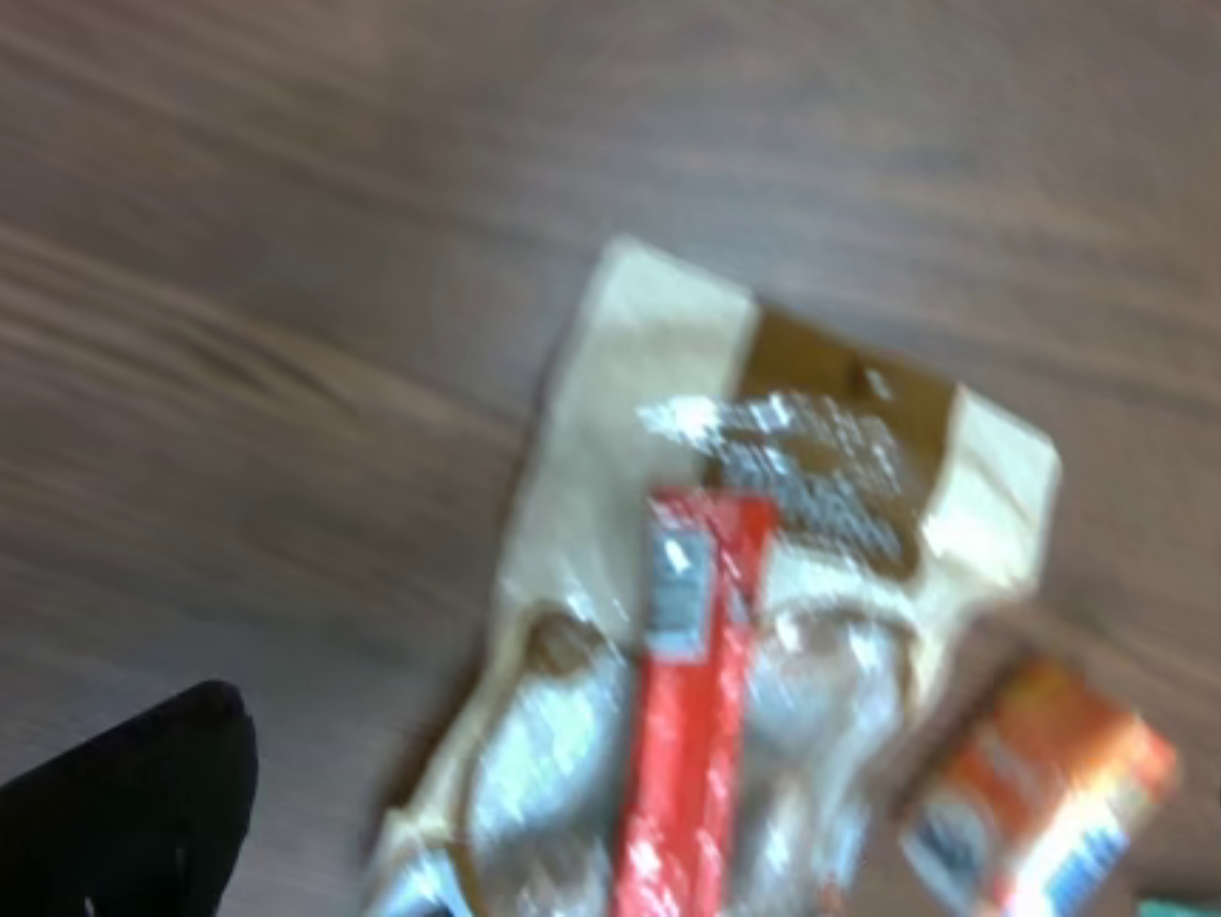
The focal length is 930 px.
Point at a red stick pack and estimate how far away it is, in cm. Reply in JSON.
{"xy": [711, 523], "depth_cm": 23.8}
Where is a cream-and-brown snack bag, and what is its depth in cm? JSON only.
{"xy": [711, 396], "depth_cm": 25.0}
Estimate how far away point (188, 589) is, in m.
0.24
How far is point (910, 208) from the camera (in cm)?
27.7
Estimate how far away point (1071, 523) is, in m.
0.30
